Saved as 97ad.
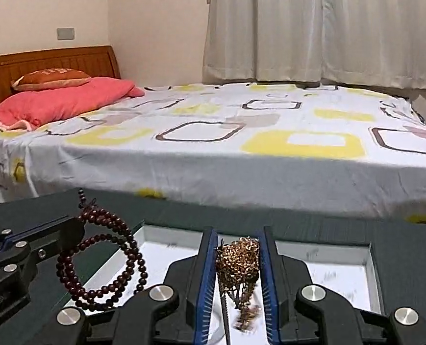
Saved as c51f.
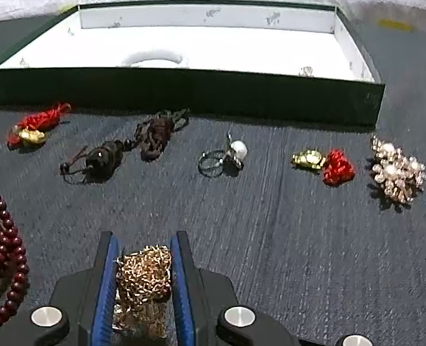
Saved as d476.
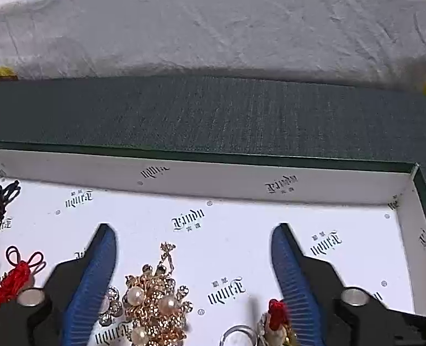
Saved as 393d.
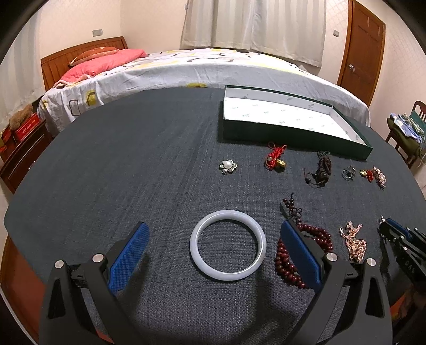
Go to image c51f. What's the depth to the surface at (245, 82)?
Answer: 259 mm
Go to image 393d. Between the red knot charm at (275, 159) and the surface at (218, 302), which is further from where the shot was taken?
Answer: The red knot charm at (275, 159)
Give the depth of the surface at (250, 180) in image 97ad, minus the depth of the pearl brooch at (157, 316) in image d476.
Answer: 434 mm
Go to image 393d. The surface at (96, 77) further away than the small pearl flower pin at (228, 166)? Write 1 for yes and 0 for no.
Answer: 1
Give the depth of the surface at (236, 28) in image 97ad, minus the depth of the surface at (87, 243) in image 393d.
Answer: 1683 mm
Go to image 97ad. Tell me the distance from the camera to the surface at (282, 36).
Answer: 1705 mm
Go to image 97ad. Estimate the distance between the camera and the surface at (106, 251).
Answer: 446 mm
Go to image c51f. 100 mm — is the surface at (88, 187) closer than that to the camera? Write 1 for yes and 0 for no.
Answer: 0
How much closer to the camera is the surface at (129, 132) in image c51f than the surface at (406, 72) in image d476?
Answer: 48 mm
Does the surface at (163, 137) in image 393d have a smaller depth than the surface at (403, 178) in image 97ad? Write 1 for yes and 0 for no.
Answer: 1
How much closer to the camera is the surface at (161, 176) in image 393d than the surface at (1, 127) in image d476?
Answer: 90 mm
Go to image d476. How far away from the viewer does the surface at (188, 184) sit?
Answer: 195 mm
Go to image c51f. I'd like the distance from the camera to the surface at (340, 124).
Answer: 270 mm
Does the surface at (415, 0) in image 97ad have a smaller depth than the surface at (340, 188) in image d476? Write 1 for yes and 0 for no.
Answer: 0
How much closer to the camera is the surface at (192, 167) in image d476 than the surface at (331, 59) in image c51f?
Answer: 175 mm
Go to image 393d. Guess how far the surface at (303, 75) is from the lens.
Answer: 481 mm
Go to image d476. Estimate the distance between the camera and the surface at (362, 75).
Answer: 322 mm
